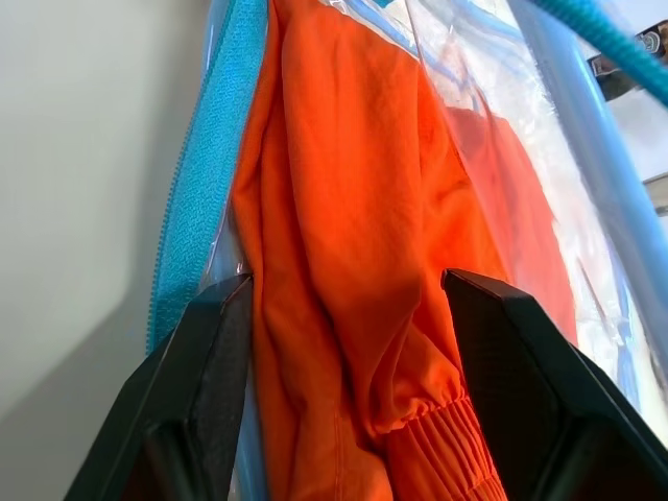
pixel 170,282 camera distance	92 mm
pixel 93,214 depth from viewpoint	95 mm
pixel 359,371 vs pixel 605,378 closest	Pixel 605,378
